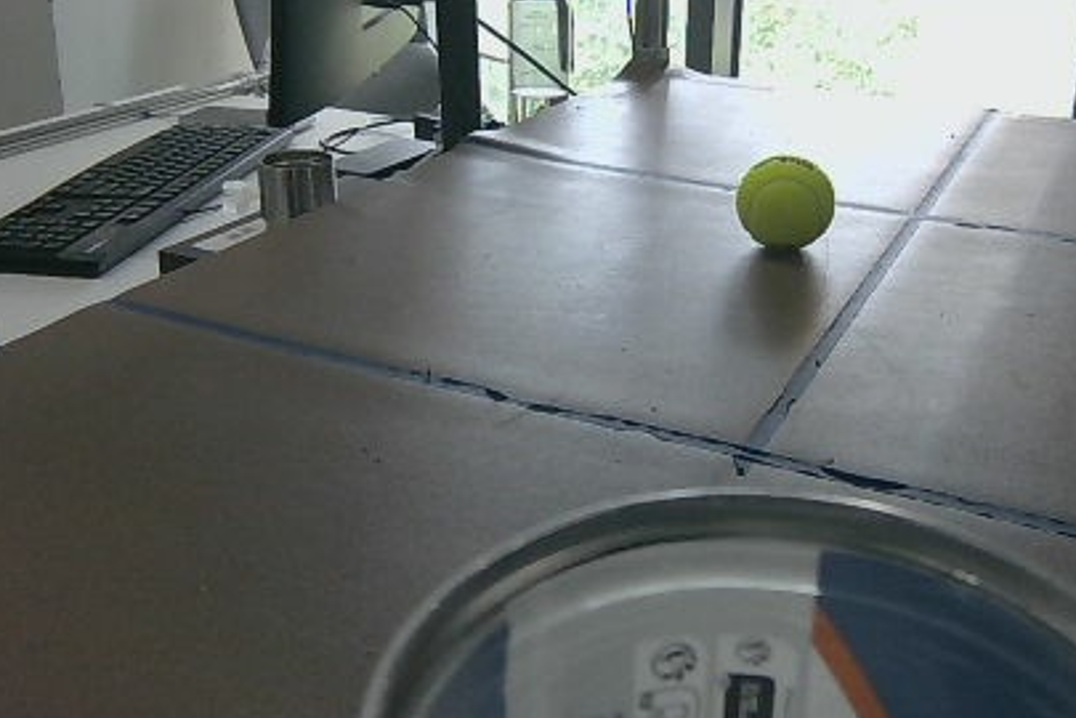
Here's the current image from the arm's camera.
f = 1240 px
(1) Would the tennis ball go between two walls 12 centimeters apart?
a. No b. Yes
Solution: b. Yes
(2) Range to the tennis ball?
a. 82 centimeters b. 153 centimeters
Solution: a. 82 centimeters
